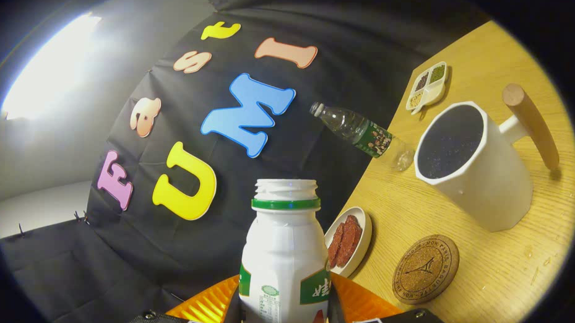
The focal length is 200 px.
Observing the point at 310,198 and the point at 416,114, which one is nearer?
the point at 310,198

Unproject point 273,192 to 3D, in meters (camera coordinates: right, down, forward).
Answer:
(-0.007, 0.018, 0.103)

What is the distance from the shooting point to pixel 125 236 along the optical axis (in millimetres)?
785

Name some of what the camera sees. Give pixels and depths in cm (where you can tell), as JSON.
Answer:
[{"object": "cork coaster", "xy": [425, 269], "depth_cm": 15.5}, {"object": "white bottle", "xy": [284, 272], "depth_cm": 8.6}, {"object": "cup", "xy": [474, 164]}, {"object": "table", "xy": [505, 284]}]

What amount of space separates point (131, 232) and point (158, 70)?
108.3 cm

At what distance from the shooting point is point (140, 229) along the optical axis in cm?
78.8

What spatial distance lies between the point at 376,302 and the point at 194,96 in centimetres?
102.3

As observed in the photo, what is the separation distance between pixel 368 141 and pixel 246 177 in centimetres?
53.6

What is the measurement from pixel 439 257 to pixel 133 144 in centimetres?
126.0

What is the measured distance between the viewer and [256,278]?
0.09m

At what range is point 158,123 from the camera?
0.86m

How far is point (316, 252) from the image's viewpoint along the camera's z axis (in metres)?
0.10

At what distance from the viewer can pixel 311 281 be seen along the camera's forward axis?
87 millimetres

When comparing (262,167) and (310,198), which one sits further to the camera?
(262,167)

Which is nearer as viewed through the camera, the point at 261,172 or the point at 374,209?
the point at 374,209

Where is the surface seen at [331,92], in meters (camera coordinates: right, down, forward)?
(0.175, -0.329, 0.775)

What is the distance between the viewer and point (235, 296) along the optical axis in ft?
0.30

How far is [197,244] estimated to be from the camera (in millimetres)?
756
